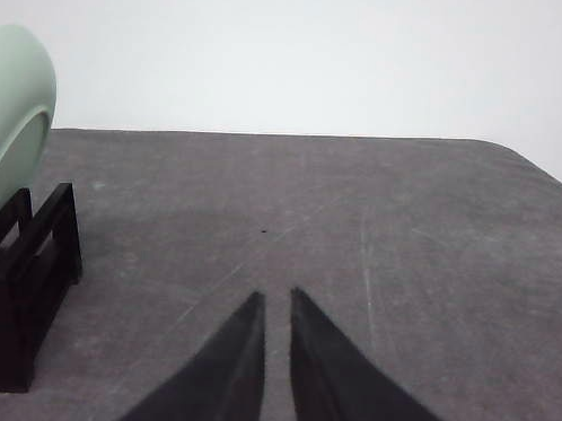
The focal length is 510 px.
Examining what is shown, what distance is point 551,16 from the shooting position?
0.690 meters

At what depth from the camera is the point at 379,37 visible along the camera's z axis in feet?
2.266

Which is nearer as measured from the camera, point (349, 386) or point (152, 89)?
point (349, 386)

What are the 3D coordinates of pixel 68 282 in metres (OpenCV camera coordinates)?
(-0.157, 0.053, 0.380)

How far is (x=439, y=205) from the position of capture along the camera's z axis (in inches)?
21.72

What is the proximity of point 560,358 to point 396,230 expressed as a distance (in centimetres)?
18.3

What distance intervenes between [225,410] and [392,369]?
0.896ft

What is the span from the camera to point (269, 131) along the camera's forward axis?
741 mm

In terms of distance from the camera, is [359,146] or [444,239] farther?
[359,146]

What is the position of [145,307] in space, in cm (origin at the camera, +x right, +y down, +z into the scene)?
(-9.7, 6.9, 36.6)

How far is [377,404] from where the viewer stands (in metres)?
0.077

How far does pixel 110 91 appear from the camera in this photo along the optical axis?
70.2 centimetres

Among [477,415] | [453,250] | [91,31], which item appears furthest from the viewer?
[91,31]

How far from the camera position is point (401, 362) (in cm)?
33.4

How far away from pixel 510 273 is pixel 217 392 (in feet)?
1.353

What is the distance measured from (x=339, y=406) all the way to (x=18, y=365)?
26.6cm

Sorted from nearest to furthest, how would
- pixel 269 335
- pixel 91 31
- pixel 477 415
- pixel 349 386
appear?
pixel 349 386
pixel 477 415
pixel 269 335
pixel 91 31

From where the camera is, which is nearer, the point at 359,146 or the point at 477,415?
the point at 477,415

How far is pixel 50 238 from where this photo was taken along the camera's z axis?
362mm

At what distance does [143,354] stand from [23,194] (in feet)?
0.432

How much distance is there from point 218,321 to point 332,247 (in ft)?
0.465

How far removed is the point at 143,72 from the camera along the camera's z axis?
693 mm

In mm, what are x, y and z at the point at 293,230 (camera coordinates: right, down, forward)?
(12, 19, 481)
